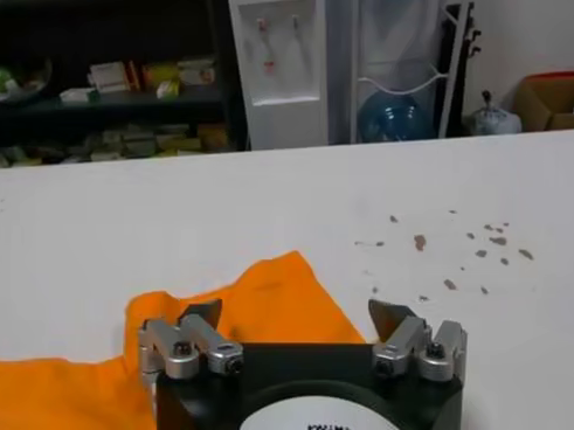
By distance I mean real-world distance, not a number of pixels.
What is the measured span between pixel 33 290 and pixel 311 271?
0.208 metres

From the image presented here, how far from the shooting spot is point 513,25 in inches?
59.81

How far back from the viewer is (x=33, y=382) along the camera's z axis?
8.60 inches

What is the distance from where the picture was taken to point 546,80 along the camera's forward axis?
1.593m

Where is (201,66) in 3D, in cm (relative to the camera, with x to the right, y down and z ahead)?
(-34.7, -60.3, 154.2)

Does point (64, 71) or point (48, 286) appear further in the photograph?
point (64, 71)

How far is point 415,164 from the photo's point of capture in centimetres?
36.6

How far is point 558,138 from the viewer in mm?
380

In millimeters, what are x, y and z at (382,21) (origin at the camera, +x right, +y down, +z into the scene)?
(381, -771, 1533)

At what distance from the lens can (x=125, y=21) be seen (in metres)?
1.538

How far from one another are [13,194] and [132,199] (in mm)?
140

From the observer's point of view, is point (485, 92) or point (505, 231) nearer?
point (505, 231)

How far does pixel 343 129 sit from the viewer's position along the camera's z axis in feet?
5.639

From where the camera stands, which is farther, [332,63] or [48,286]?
[332,63]

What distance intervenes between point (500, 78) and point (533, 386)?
70.02 inches

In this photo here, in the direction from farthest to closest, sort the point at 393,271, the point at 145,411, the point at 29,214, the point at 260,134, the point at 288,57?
the point at 260,134 > the point at 288,57 > the point at 29,214 > the point at 393,271 > the point at 145,411

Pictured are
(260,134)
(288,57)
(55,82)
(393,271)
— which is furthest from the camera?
(55,82)

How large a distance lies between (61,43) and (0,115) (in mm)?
391

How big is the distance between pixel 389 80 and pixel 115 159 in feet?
4.190

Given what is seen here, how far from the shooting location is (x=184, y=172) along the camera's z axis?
39.2 cm

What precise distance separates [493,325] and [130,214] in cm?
29.6

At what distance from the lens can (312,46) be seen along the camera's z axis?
1262 mm

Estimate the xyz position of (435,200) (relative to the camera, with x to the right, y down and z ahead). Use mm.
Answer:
(124, -12, 323)
